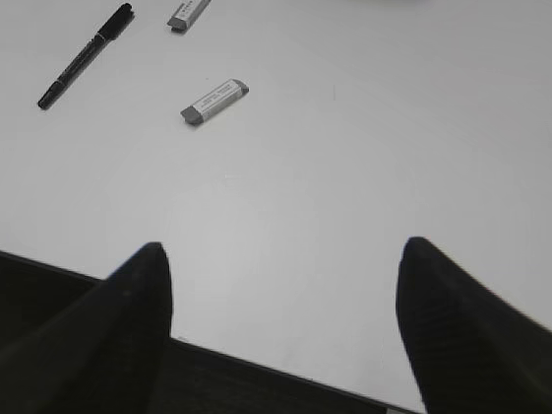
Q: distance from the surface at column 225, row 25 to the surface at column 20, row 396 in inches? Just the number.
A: 17.8
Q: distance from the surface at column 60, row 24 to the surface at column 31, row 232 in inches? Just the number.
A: 9.0
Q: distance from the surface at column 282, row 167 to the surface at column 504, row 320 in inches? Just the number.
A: 12.3
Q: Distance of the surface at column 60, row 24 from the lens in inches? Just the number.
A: 18.8
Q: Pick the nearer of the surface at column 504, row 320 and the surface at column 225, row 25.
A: surface at column 504, row 320
